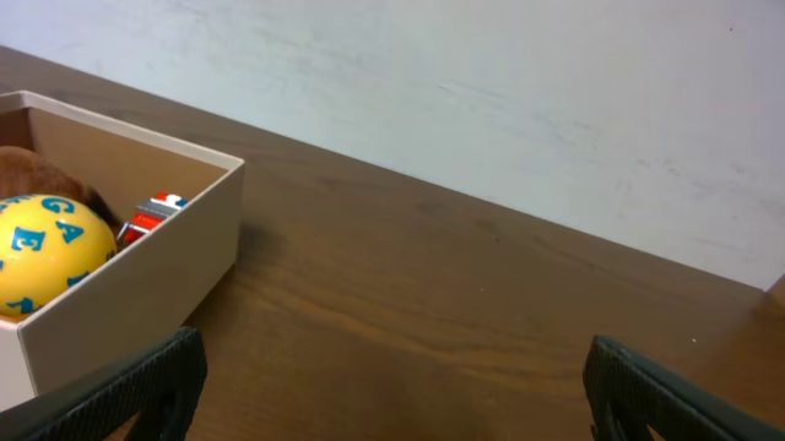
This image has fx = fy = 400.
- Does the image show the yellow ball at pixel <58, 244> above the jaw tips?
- Yes.
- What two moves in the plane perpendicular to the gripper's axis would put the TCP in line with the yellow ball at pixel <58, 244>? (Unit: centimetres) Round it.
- 16 cm to the left; 2 cm down.
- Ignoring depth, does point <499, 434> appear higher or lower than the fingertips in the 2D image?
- Lower.
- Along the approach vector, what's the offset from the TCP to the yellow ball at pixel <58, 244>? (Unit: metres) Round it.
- Approx. 0.10 m.
